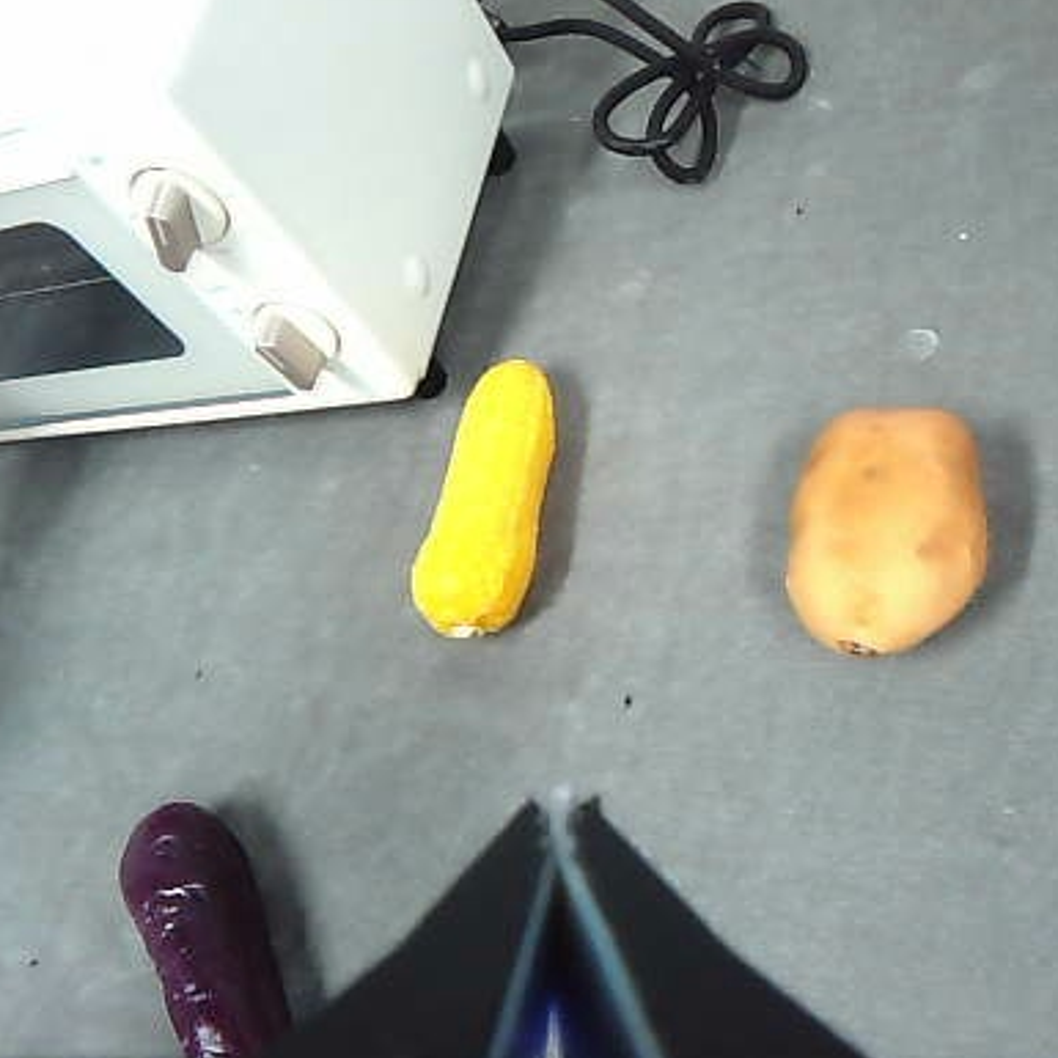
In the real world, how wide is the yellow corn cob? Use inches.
~1.7 in.
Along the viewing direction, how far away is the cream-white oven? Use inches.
~17.5 in.
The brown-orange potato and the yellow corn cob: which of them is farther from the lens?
The yellow corn cob.
